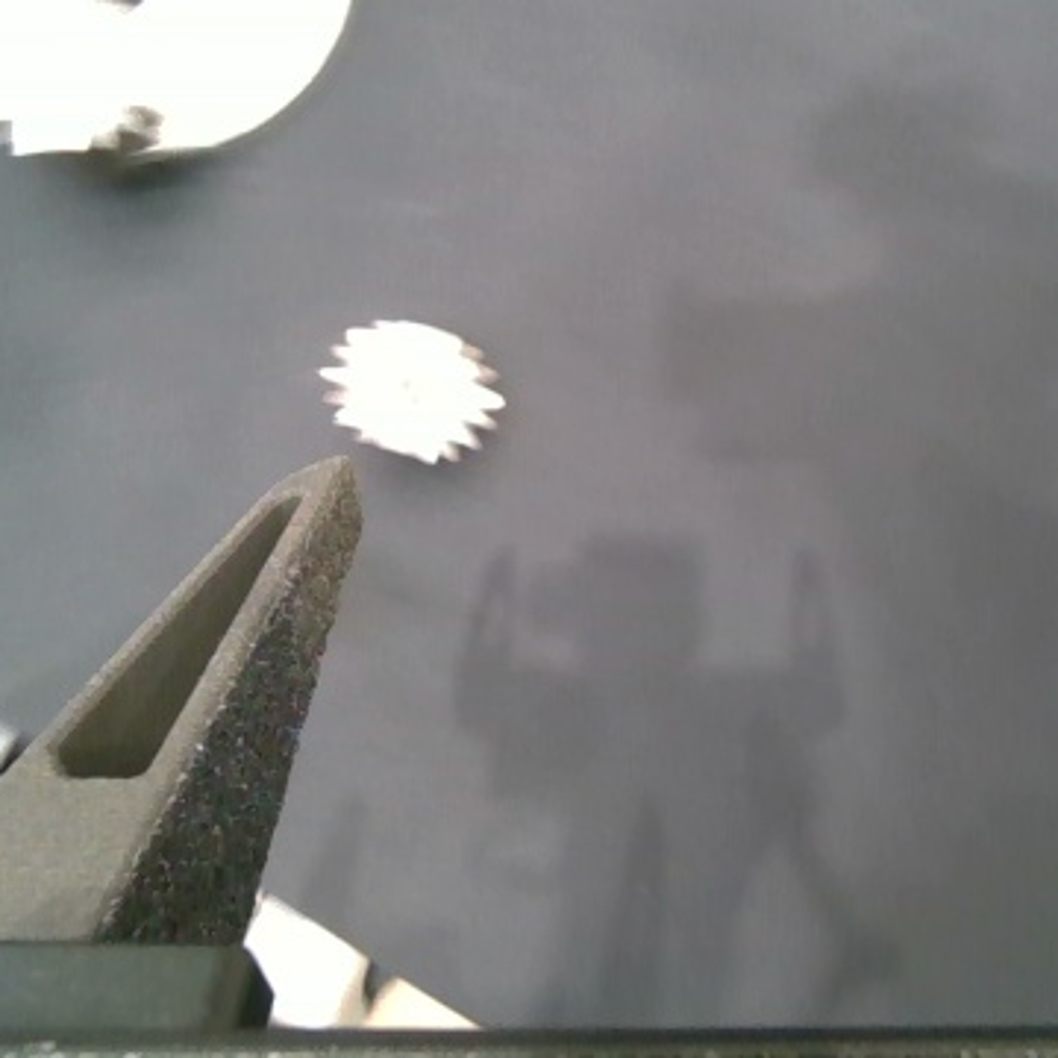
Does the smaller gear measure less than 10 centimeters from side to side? yep
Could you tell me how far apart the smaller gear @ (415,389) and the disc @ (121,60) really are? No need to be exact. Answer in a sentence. The 3D distance between the smaller gear and the disc comes to 16 centimeters.
